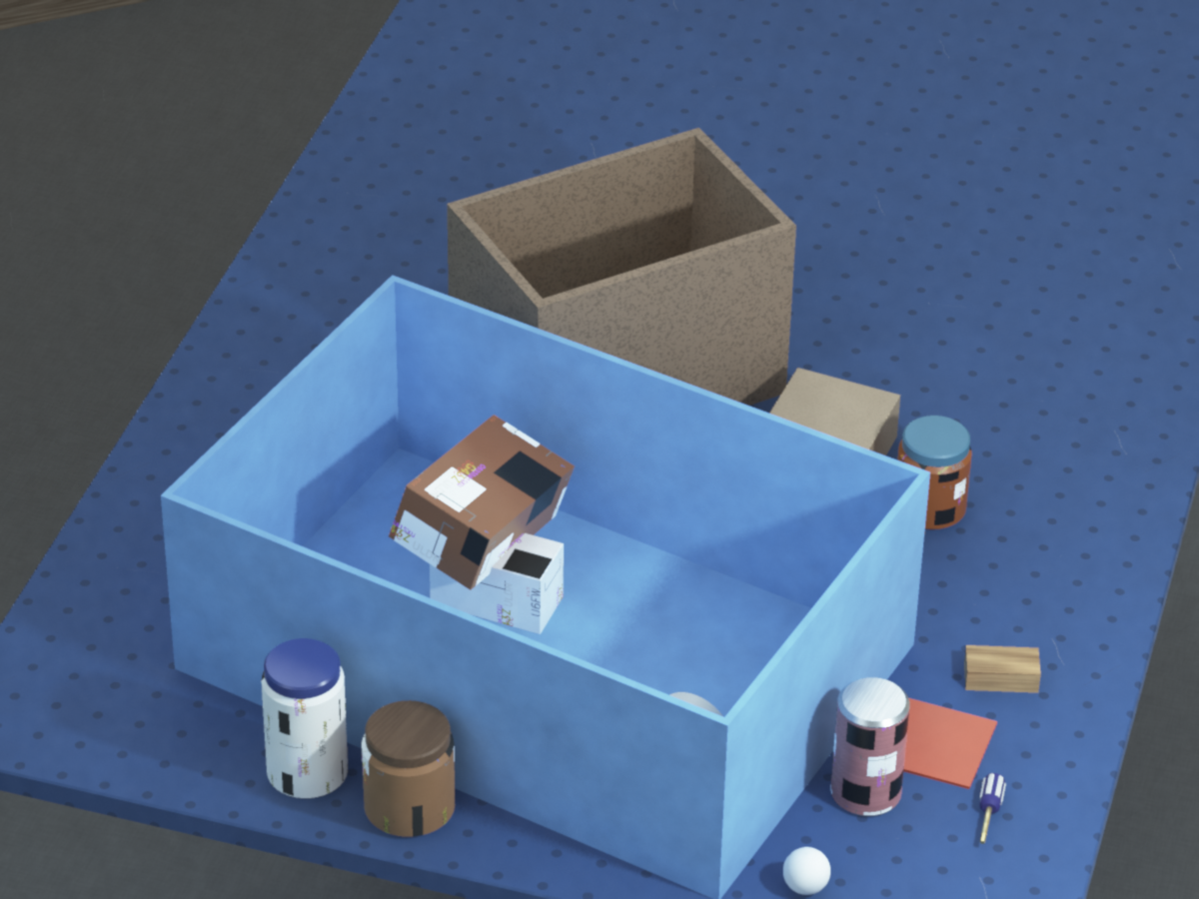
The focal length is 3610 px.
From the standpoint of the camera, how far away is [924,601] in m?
3.590

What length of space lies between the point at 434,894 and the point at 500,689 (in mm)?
1143

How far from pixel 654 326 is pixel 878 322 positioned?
1.170 feet

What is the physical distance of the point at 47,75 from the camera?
5709mm

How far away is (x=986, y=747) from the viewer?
342.9 cm

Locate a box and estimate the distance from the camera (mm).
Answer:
[480,500], 3487 mm

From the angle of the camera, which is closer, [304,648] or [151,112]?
[304,648]

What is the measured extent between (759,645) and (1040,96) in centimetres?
103.8

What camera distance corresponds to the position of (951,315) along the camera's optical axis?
12.973ft

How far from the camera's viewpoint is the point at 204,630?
3.441m

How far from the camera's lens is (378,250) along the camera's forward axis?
403.1cm

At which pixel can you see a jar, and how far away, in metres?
(305, 718), 3.293 metres

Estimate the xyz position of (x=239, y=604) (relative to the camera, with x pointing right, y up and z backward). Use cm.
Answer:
(-33.8, -14.6, -339.1)

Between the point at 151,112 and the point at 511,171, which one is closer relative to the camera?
the point at 511,171

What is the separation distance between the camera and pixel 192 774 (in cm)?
338.8

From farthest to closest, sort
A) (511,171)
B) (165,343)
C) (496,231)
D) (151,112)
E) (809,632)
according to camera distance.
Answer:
(151,112), (165,343), (511,171), (496,231), (809,632)

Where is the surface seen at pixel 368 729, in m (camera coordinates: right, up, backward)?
(-0.211, -0.255, -3.289)

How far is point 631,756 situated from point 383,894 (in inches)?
47.20

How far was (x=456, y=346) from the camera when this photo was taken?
3.627m
